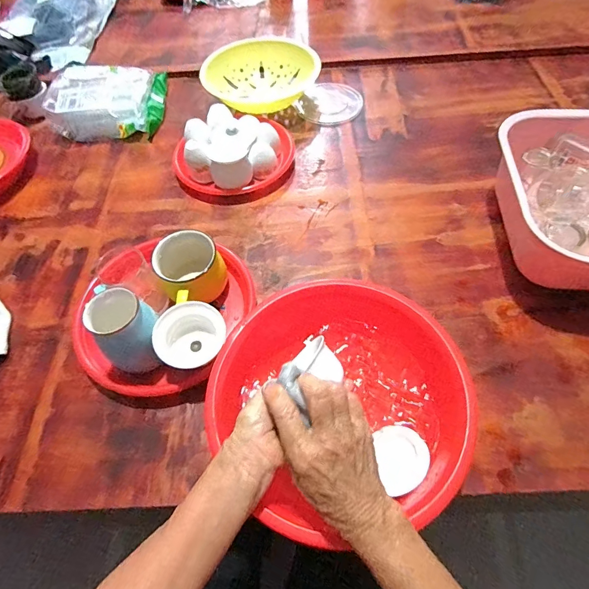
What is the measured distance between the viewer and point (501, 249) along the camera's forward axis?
601mm

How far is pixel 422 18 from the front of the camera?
3.244 feet

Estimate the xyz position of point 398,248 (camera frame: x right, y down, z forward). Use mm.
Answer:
(167, -74, 607)

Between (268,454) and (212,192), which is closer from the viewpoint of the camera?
(268,454)

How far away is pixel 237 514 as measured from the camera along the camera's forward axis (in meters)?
0.323

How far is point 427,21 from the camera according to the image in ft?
3.197

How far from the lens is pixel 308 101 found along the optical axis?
83.4 centimetres

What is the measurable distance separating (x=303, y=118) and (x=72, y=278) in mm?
552

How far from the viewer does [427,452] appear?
410 mm

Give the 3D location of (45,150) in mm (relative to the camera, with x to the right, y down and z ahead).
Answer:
(-526, -304, 801)

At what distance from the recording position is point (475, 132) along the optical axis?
0.746 meters

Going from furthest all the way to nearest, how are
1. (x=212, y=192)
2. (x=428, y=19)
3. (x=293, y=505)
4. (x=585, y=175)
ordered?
(x=428, y=19), (x=212, y=192), (x=585, y=175), (x=293, y=505)

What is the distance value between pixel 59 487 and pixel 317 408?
1.189ft

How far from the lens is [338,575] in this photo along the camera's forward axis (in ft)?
1.643

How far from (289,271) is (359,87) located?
50.7 cm

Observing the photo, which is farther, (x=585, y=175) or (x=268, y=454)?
(x=585, y=175)

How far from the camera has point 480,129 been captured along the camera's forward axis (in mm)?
750

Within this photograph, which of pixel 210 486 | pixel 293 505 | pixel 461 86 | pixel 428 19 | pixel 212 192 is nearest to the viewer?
pixel 210 486

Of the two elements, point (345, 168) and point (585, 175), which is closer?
point (585, 175)

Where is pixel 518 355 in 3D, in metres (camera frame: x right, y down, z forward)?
(0.296, 0.081, 0.502)

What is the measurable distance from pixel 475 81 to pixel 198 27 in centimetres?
72.9

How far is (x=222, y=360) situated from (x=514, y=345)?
0.387 m

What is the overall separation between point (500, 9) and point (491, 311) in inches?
35.29
